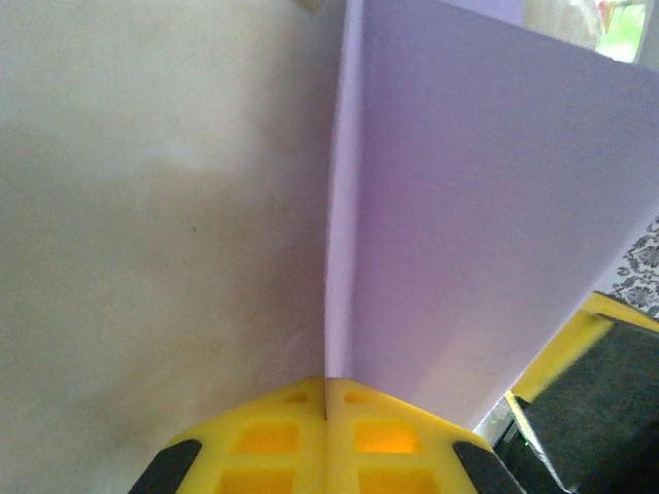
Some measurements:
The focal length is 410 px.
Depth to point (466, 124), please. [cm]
10 cm.

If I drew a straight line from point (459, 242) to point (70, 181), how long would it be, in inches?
roughly 3 in

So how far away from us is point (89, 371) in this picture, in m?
Depth: 0.06 m.

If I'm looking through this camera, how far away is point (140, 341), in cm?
That's 7 cm.

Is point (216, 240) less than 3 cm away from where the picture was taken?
No

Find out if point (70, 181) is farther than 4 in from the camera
No

